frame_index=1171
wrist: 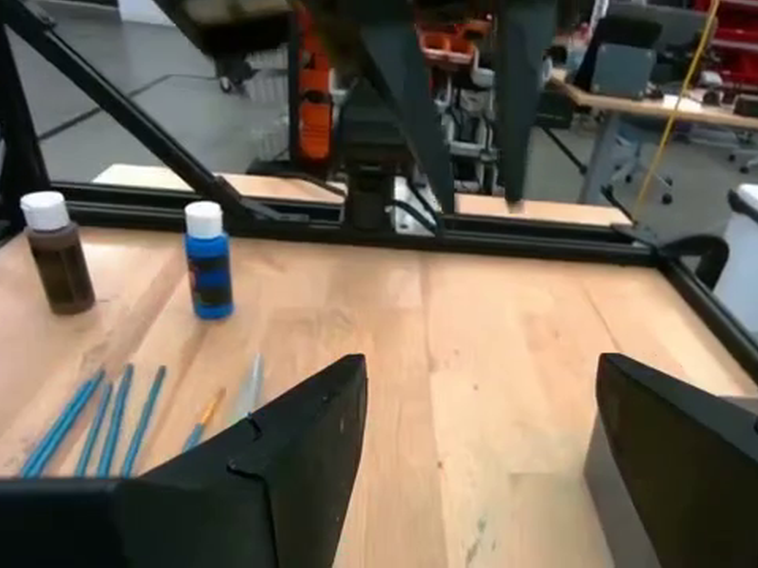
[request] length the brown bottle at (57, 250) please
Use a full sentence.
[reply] Measured along its longest side, the brown bottle at (57, 250) is about 102 mm.
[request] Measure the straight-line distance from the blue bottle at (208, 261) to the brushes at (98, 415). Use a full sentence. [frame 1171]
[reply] The distance from the blue bottle at (208, 261) to the brushes at (98, 415) is 137 mm.
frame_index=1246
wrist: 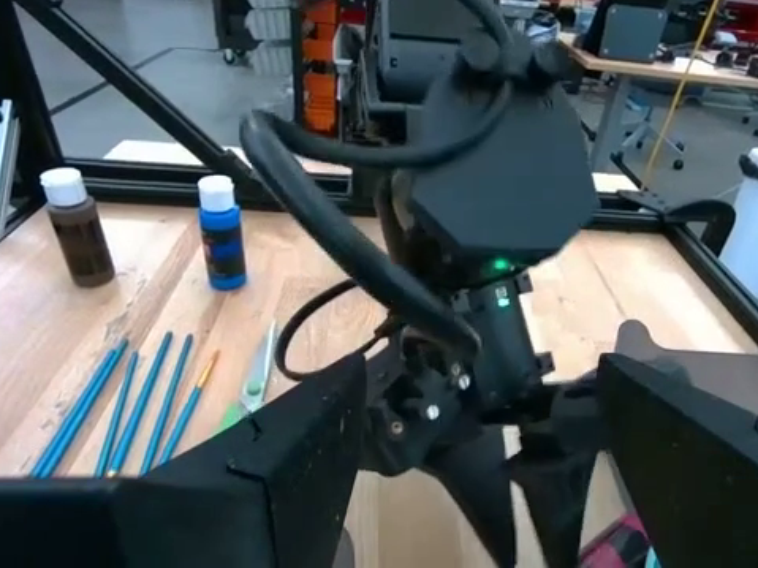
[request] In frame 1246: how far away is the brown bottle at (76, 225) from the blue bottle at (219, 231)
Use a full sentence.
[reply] The 3D distance between the blue bottle at (219, 231) and the brown bottle at (76, 225) comes to 112 mm.
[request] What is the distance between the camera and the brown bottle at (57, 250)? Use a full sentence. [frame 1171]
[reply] As far as I can tell, the brown bottle at (57, 250) is 396 mm from the camera.
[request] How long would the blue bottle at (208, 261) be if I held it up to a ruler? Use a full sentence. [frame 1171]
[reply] The physical length of the blue bottle at (208, 261) comes to roughly 104 mm.
